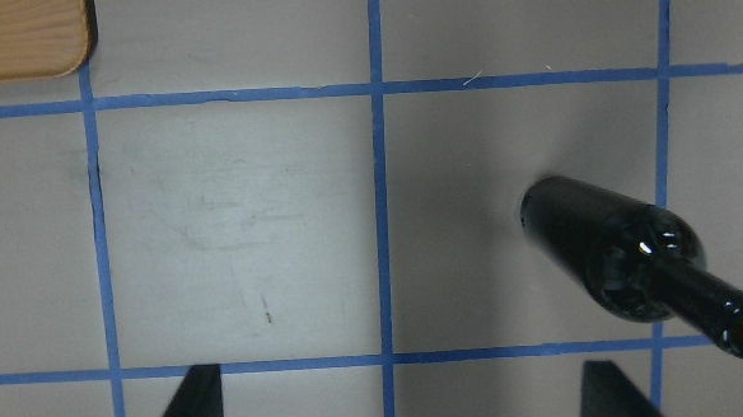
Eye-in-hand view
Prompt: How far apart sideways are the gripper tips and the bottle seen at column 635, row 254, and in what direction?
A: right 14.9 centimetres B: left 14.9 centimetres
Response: A

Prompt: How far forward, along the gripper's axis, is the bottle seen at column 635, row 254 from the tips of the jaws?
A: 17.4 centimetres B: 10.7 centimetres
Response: A

